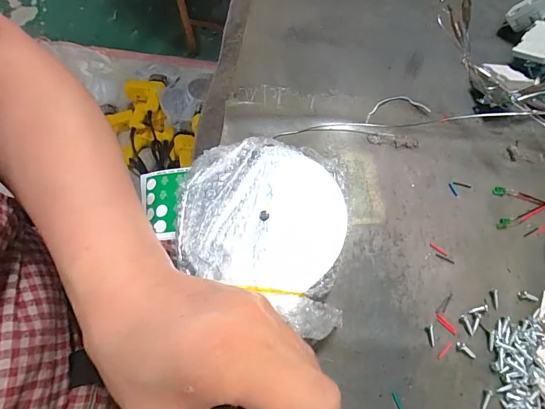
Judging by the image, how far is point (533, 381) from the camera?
0.22m

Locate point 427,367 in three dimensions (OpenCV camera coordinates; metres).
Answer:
(0.106, 0.111, 0.228)

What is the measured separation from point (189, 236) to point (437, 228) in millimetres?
190

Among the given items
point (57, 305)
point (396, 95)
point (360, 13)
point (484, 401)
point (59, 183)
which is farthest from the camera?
point (360, 13)

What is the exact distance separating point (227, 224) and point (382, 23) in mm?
263

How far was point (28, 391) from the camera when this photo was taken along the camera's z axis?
22.1 cm

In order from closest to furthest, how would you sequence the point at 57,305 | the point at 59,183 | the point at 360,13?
the point at 59,183 < the point at 57,305 < the point at 360,13

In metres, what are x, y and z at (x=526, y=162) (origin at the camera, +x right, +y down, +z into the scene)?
(0.222, -0.037, 0.279)

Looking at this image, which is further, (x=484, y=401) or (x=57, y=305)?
(x=57, y=305)

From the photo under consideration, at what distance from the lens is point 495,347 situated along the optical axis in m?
0.23

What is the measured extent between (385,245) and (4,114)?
0.848 feet

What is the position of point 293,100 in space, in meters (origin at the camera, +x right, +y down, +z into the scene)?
(0.020, -0.095, 0.304)

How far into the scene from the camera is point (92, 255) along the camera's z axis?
0.17m

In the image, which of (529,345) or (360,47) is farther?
(360,47)

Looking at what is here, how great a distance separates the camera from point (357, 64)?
318mm

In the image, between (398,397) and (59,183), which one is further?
(398,397)

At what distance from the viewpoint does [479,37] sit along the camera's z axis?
0.33 meters

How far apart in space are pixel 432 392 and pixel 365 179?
15.8 centimetres

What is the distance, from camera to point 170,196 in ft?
0.94

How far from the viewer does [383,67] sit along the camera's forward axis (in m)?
0.32

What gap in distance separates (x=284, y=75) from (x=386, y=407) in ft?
0.91

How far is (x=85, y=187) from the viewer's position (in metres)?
0.19

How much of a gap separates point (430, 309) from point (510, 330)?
0.06 metres
